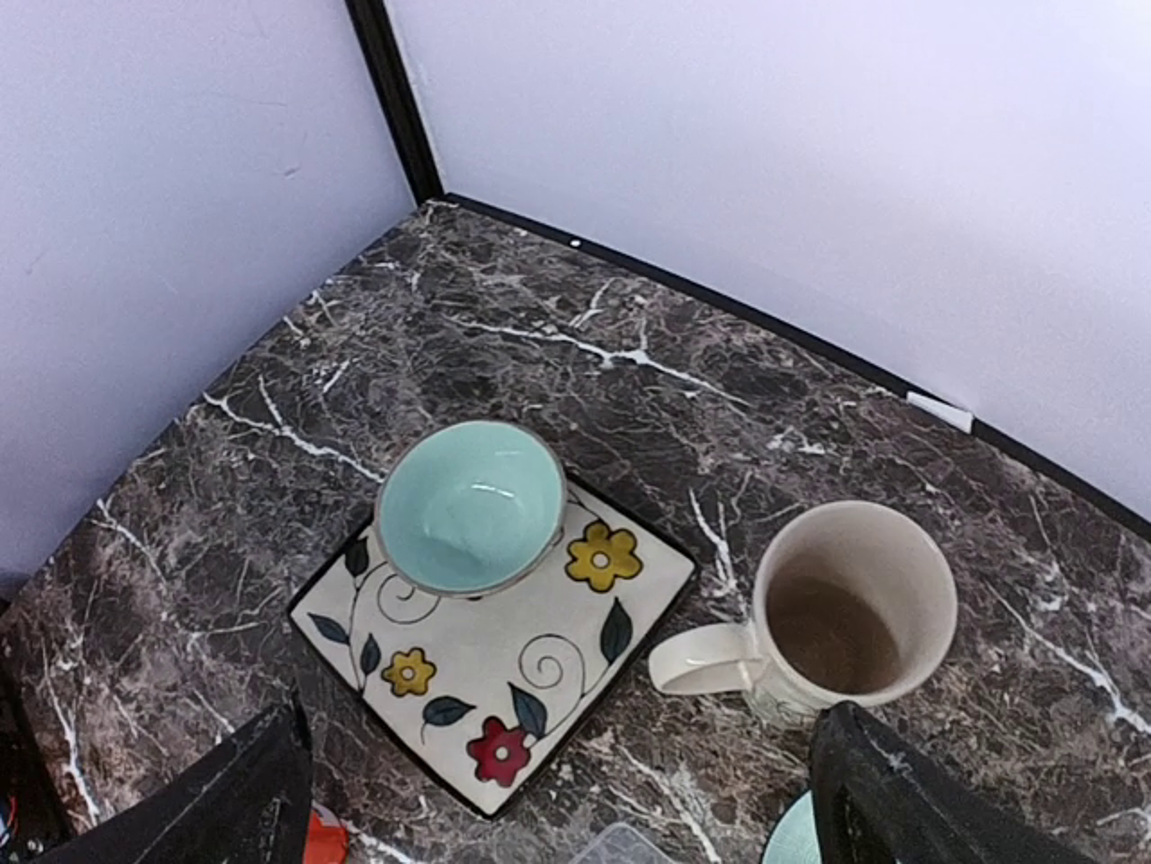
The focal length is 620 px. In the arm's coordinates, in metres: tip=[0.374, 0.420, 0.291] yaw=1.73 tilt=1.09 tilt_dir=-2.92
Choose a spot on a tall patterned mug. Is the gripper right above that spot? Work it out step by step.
Tall patterned mug: pixel (853, 598)
Spot straight below the gripper: (623, 803)
Gap right in the picture ~ 0.129 m
Gap up in the picture ~ 0.088 m
Picture right, in the arm's axes = (cos(yaw), sin(yaw)) = (cos(1.73), sin(1.73)) = (-0.159, 0.987)
Picture up, in the arm's axes = (-sin(yaw), cos(yaw)) = (-0.987, -0.159)
Move = gap right * picture right + gap up * picture up = 0.129 * (-0.159, 0.987) + 0.088 * (-0.987, -0.159) = (-0.107, 0.113) m
Goal = tip + move = (0.374, 0.420) + (-0.107, 0.113) = (0.267, 0.533) m
Length of the move = sqrt((-0.107)**2 + 0.113**2) = 0.156 m
Lined up (within 0.02 m)? 0.156 >= 0.02, so no
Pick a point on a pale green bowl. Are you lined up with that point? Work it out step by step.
Pale green bowl: pixel (470, 508)
Spot straight below the gripper: (623, 803)
Gap right in the picture ~ -0.090 m
Gap up in the picture ~ 0.186 m
Picture right, in the arm's axes = (cos(yaw), sin(yaw)) = (cos(1.73), sin(1.73)) = (-0.159, 0.987)
Picture up, in the arm's axes = (-sin(yaw), cos(yaw)) = (-0.987, -0.159)
Move = gap right * picture right + gap up * picture up = -0.090 * (-0.159, 0.987) + 0.186 * (-0.987, -0.159) = (-0.169, -0.118) m
Goal = tip + move = (0.374, 0.420) + (-0.169, -0.118) = (0.205, 0.302) m
Length of the move = sqrt((-0.169)**2 + (-0.118)**2) = 0.206 m
Lined up (within 0.02 m)? 0.206 >= 0.02, so no
